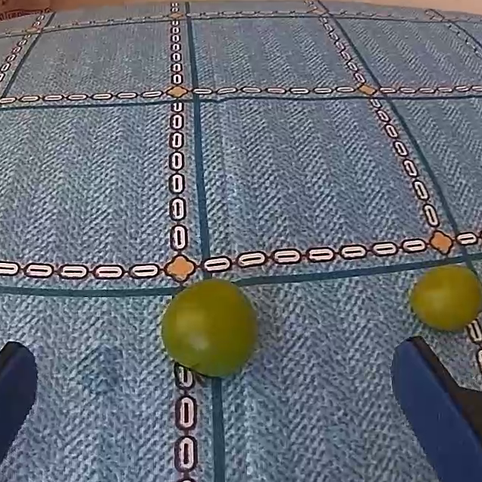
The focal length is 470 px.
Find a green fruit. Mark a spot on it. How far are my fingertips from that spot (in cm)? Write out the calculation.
Where the fingertips would meet: at (212, 335), depth ≈ 13.1 cm
Green fruit: at (208, 327), depth ≈ 15.6 cm
Forward = object depth − fingertip depth = 15.6 − 13.1 = 2.5 cm
Right of the fingertips ≈ -0.2 cm
Down from the fingertips ≈ 0.4 cm
Straight-line distance = √(forward² + right² + down²) = √(2.5² + (-0.2)² + 0.4²) = 2.5 cm
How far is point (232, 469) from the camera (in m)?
0.147
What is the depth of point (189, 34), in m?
0.351
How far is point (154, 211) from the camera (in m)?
0.225
